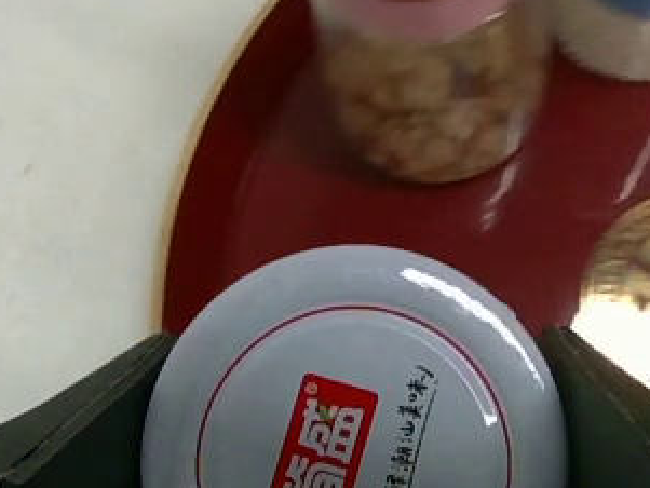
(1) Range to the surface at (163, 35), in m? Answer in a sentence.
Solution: The surface at (163, 35) has a depth from the camera of 0.279 m.
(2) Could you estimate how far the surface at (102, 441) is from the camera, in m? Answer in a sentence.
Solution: The depth of the surface at (102, 441) is 0.108 m.
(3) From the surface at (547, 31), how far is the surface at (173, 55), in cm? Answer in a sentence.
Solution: The Euclidean distance from the surface at (547, 31) to the surface at (173, 55) measures 11.8 cm.
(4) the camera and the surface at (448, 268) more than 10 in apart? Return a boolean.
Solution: false
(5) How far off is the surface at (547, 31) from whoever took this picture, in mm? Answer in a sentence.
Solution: Along the camera's viewing axis, the surface at (547, 31) is 240 mm out.
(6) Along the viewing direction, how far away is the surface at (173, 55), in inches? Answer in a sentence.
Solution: In camera coordinates, the surface at (173, 55) has a depth of 10.9 in.
